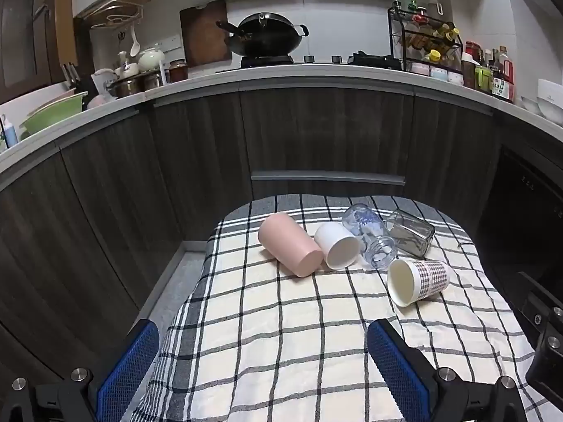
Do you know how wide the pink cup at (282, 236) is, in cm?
About 6.5 cm across.
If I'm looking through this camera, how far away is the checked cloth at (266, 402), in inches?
About 10.2 in from the camera.
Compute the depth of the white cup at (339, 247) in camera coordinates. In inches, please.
Close to 15.8 in.
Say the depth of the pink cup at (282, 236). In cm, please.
Around 41.7 cm.
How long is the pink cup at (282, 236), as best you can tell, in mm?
Probably 121 mm.
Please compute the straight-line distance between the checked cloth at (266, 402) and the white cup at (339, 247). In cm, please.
About 26.1 cm.
